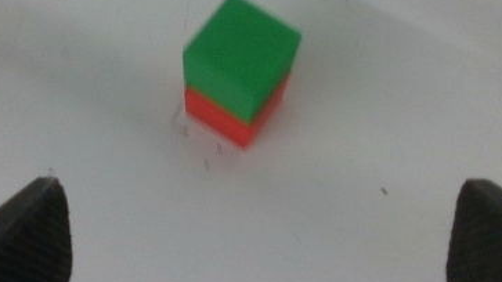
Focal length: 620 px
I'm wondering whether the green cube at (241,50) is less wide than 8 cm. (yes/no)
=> yes
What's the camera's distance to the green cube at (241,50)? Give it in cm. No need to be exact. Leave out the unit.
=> 34
